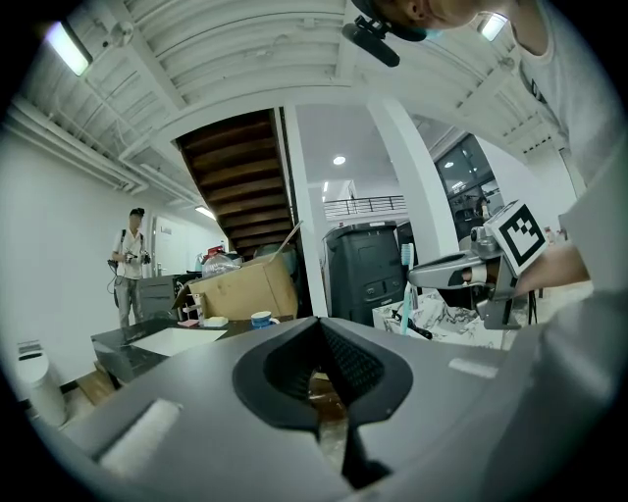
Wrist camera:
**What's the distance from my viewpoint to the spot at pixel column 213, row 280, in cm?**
68.7 centimeters

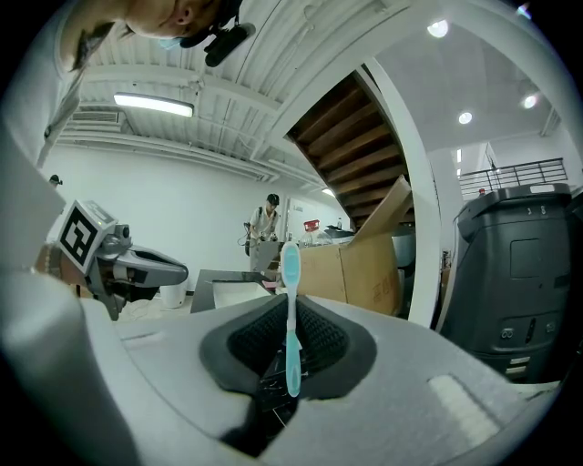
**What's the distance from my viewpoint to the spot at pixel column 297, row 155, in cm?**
213.1 centimeters

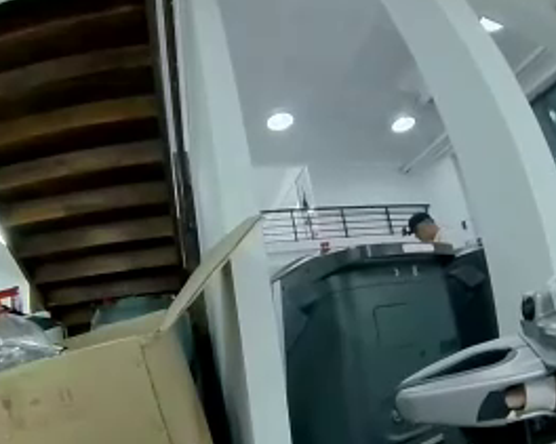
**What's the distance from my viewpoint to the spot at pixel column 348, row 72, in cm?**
539.3 centimeters

